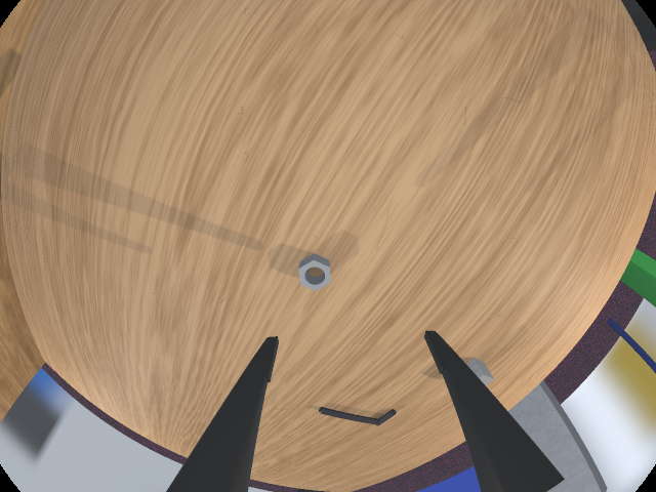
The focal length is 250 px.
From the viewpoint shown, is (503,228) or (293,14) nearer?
(293,14)

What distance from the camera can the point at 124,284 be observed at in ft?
0.54

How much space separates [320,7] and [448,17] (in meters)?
0.08

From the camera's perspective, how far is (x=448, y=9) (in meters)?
0.09

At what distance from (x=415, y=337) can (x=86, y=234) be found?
0.31 m

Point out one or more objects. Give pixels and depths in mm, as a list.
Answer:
- hex key [357,416]: 232 mm
- nut [311,279]: 159 mm

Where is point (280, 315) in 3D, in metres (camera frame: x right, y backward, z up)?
(-0.035, -0.175, -0.052)

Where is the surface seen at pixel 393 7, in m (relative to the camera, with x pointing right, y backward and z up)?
(0.040, -0.095, 0.146)

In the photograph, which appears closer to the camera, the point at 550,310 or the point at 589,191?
the point at 589,191

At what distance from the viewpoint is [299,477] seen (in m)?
0.36

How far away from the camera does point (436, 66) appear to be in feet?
0.36

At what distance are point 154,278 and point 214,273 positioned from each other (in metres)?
0.06

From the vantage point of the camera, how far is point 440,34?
101 mm

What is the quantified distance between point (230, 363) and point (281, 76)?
0.23 meters

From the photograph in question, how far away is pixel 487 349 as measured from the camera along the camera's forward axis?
0.20m

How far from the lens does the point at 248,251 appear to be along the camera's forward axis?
15.5cm

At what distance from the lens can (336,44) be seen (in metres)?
0.11

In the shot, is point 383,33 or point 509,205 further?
point 509,205
